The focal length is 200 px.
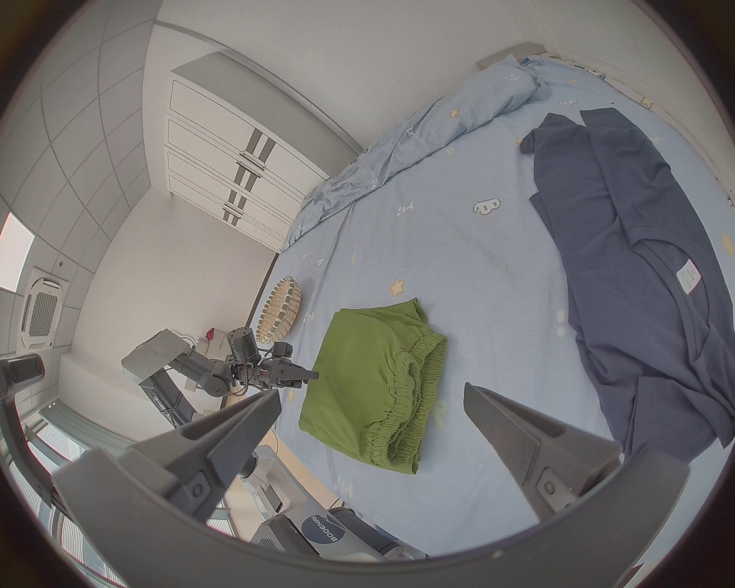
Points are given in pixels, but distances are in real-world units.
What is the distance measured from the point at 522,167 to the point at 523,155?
0.042 metres

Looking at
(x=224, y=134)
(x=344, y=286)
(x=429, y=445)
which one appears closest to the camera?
(x=429, y=445)

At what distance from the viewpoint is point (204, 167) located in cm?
130.8

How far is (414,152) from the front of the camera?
1.831ft

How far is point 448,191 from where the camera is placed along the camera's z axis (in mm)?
410

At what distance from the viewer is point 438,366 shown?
0.843 ft

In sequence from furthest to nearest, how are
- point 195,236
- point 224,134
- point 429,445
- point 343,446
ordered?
point 195,236
point 224,134
point 343,446
point 429,445

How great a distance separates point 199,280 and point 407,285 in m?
3.616

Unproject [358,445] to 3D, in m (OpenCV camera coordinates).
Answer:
(-0.010, 0.199, 0.225)

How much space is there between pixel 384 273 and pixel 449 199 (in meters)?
0.223

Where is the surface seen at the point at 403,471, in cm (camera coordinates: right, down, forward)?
(4.8, 22.6, 20.1)

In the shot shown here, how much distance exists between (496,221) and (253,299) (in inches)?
146.78

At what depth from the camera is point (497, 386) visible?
7.90 inches

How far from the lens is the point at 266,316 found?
0.807m

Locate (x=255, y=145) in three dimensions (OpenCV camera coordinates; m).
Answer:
(-0.814, -1.092, 1.115)

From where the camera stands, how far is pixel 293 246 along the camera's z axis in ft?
4.067

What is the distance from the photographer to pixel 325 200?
95.0 cm

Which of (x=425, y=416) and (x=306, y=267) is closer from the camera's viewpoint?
(x=425, y=416)

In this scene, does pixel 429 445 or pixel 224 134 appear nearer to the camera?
pixel 429 445

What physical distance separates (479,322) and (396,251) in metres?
0.261

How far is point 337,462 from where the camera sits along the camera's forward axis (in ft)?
0.997

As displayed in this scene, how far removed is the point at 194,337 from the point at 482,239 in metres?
3.767

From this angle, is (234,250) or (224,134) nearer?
(224,134)
